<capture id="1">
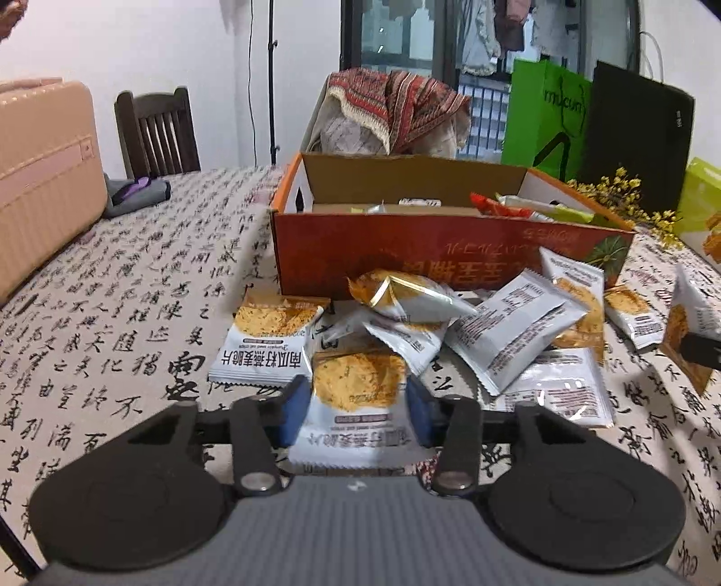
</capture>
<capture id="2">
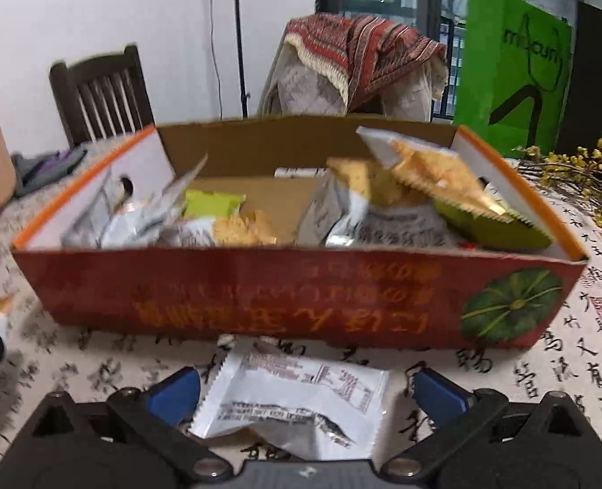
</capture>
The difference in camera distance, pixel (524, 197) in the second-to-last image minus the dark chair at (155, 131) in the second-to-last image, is -33.0 cm.
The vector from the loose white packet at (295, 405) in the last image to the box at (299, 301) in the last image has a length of 4.7 cm.
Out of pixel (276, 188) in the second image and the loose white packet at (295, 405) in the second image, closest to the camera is the loose white packet at (295, 405) in the second image.
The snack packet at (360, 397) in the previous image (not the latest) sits 14.7 cm from the camera.
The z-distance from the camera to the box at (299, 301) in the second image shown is 14.7 cm.
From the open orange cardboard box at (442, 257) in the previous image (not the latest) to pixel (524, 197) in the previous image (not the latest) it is 28.8 cm.
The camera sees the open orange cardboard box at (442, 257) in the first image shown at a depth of 23.8 cm.
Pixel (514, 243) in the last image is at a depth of 15.4 cm.
